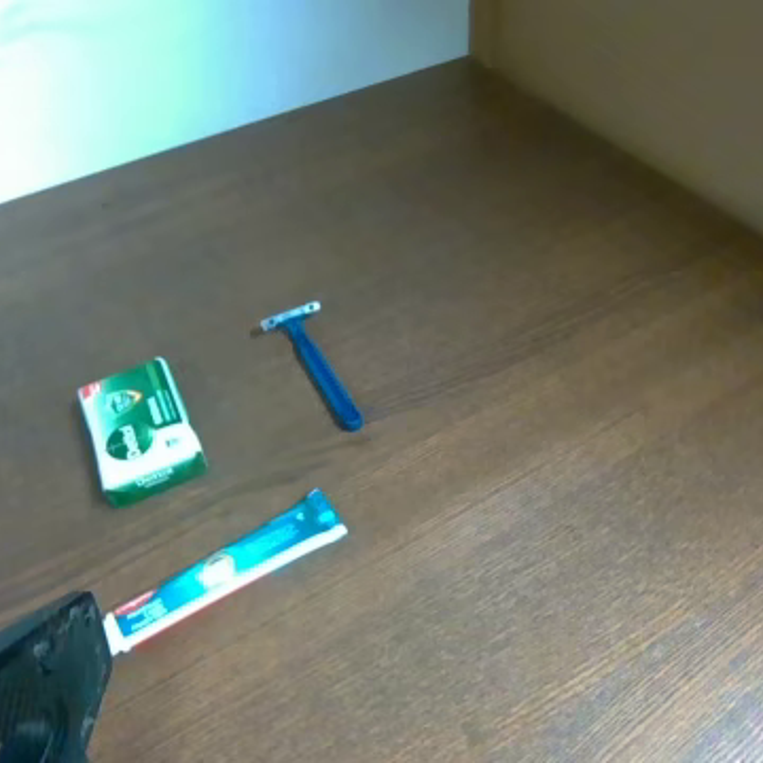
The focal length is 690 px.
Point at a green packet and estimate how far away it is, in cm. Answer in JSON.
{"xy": [147, 446], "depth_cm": 40.2}
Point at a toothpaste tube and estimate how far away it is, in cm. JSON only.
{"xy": [306, 528], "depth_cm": 38.4}
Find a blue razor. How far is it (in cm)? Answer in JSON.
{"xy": [287, 318], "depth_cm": 50.1}
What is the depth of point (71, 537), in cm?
39.3
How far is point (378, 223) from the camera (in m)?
0.590
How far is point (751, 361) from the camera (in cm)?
47.6
